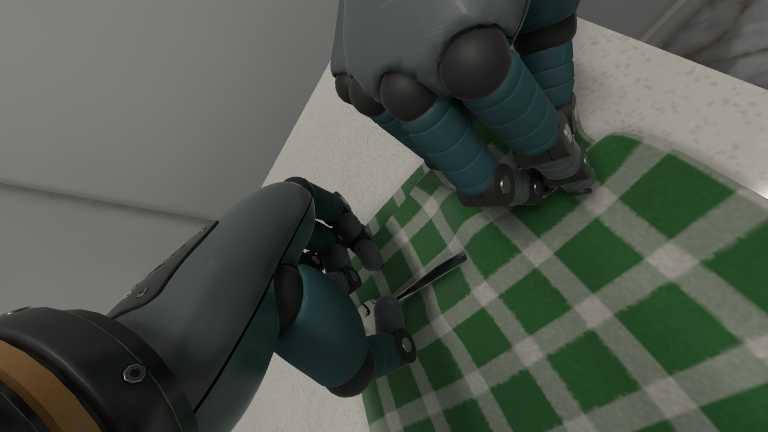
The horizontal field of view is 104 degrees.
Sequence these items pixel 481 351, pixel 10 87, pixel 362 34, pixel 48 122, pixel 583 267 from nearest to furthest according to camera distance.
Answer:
pixel 362 34 < pixel 583 267 < pixel 481 351 < pixel 10 87 < pixel 48 122

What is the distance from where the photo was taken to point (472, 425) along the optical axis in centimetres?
15.4

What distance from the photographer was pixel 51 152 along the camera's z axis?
1.757 feet

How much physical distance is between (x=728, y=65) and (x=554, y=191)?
107.8 centimetres

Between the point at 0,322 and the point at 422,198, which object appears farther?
the point at 422,198

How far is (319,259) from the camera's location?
190 mm

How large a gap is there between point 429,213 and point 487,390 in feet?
0.339

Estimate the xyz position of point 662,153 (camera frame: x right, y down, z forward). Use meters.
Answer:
(0.103, -0.023, 0.113)

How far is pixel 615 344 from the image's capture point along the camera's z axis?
0.390ft

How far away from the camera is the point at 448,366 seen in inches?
6.68

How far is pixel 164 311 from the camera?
0.071 metres

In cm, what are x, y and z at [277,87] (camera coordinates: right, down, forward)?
(-20.8, -25.1, 59.5)

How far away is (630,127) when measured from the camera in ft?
0.436

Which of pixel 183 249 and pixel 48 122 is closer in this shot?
pixel 183 249

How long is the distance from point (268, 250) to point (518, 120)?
83 mm

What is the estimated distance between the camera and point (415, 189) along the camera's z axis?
7.99 inches

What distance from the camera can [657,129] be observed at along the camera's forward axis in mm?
126

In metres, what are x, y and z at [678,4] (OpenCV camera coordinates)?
(0.772, -0.554, 0.800)

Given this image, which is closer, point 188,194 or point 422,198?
point 422,198

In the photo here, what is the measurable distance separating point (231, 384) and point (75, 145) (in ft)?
2.348

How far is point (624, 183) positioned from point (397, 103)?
0.335 ft

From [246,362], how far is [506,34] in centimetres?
10.1

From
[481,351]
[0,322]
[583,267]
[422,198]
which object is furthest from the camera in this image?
[422,198]
